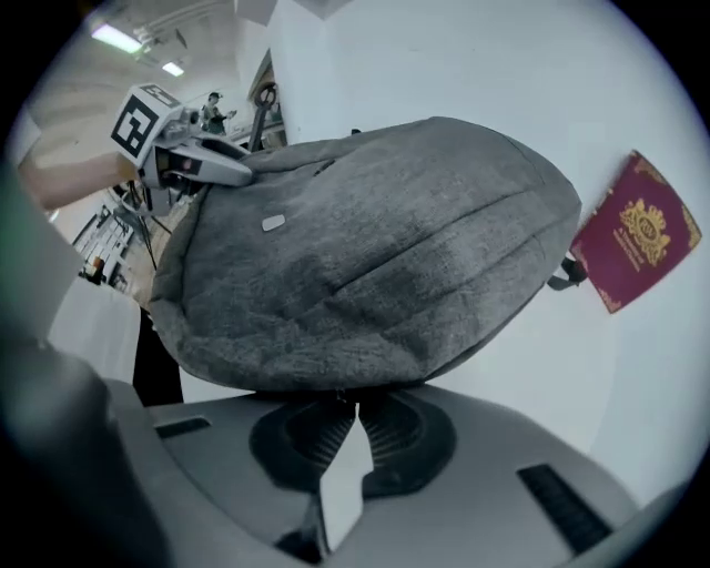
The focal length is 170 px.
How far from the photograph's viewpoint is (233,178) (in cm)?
12.9

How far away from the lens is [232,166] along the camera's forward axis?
0.12 meters

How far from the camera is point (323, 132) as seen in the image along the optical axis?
0.73 metres
